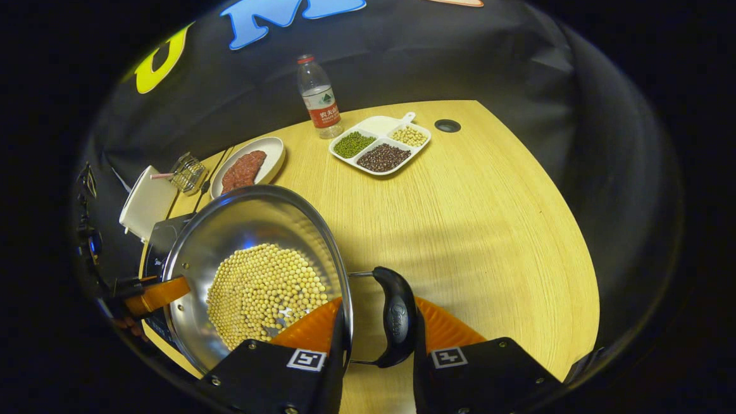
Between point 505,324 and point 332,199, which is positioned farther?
point 332,199

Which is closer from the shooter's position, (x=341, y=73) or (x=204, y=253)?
(x=204, y=253)

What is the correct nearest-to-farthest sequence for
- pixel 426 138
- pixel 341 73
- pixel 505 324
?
pixel 505 324 → pixel 426 138 → pixel 341 73

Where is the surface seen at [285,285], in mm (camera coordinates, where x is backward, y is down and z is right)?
(-197, 98, -92)

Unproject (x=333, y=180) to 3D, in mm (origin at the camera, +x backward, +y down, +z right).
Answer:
(-339, -51, -59)

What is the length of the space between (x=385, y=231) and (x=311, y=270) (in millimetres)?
110

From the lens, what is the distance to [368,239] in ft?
0.848

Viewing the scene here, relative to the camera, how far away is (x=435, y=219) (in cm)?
25.5

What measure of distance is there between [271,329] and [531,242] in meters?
0.343

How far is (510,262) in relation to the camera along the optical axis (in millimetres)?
196

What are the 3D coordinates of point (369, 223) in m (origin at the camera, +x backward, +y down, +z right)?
(-0.273, 0.025, 0.003)

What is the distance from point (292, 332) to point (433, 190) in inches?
10.32

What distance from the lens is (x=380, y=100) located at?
18.29 inches

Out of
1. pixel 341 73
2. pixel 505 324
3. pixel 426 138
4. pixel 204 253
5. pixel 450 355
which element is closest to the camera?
pixel 450 355

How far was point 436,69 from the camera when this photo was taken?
1.208 ft

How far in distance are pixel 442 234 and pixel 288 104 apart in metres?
0.517

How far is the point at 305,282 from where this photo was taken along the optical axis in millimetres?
197

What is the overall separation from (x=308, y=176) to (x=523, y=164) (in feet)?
1.306

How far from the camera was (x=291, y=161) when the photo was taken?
1.332 ft

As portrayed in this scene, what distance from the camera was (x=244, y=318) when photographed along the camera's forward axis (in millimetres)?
176

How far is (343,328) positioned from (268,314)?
138 millimetres

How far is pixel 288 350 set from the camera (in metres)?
0.062

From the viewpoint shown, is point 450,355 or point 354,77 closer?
point 450,355
